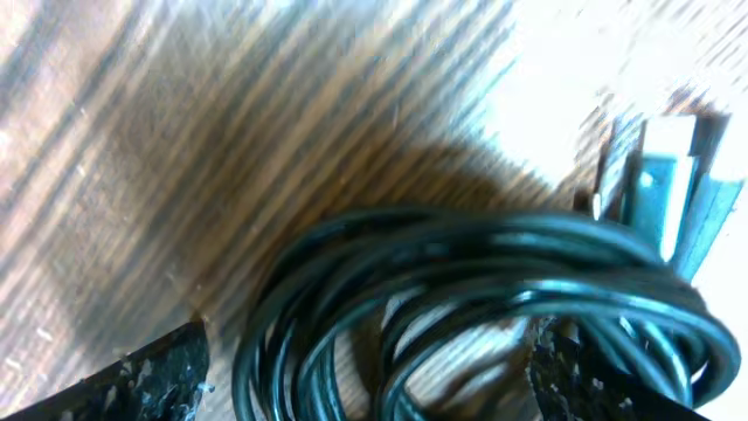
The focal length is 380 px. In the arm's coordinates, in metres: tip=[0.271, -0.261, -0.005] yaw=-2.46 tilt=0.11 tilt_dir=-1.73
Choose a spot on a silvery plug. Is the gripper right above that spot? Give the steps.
Silvery plug: at (664, 176)
Going straight down, the gripper lands at: (371, 345)
Offset right in the picture ≈ 0.067 m
Offset up in the picture ≈ 0.044 m
Picture right, in the arm's axes = (cos(yaw), sin(yaw)) = (cos(-2.46), sin(-2.46)) = (-0.777, -0.630)
Picture up, in the arm's axes = (-sin(yaw), cos(yaw)) = (0.630, -0.777)
Move = offset right · picture right + offset up · picture up = 0.067 · (-0.777, -0.630) + 0.044 · (0.630, -0.777) = (-0.024, -0.076) m
Goal = tip + move = (0.271, -0.261) + (-0.024, -0.076) = (0.247, -0.337) m
Length of the move = √((-0.024)² + (-0.076)²) = 0.080 m
Lined up (within 0.02 m)? 0.080 ≥ 0.02, so no
